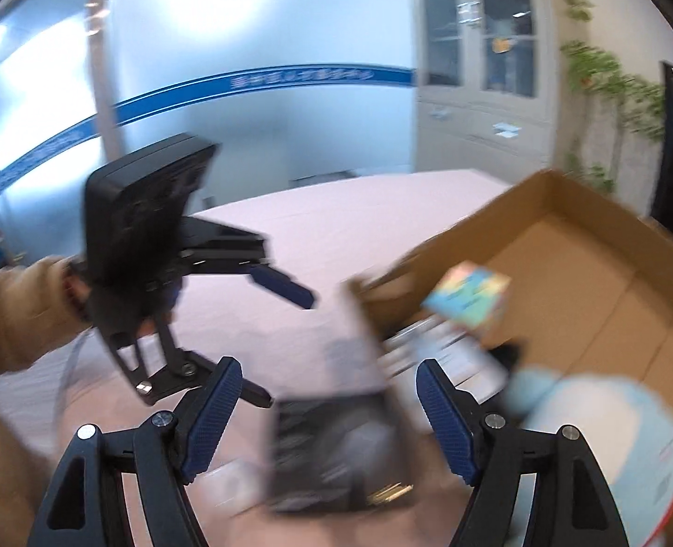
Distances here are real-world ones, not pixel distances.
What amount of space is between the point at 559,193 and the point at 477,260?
178 mm

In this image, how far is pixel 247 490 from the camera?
0.191 m

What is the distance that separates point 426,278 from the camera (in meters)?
0.301

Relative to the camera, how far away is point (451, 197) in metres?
0.718

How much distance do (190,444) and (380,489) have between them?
15.9 centimetres

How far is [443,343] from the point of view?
22.7 cm

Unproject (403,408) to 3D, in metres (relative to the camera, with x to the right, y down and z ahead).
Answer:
(0.051, 0.100, 0.195)

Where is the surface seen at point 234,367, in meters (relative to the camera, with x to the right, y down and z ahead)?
(-0.040, 0.036, 0.104)

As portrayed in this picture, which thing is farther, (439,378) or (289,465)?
(289,465)

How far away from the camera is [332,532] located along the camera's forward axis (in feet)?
0.528

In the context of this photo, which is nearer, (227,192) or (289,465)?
(289,465)

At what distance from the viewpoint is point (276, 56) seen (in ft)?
3.519

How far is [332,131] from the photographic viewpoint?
144.7 cm

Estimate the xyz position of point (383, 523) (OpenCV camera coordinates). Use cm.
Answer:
(4.0, 19.9, 16.4)

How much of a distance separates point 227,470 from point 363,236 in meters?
0.443

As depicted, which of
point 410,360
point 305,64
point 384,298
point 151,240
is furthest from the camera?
point 305,64

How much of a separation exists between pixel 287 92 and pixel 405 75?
66.8cm

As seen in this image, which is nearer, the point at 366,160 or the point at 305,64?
the point at 305,64

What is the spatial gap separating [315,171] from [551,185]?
4.590 feet

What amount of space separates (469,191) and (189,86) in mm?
1253

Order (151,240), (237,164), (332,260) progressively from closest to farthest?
(151,240)
(332,260)
(237,164)

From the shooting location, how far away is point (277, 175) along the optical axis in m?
1.526

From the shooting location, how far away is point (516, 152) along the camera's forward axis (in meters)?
0.902
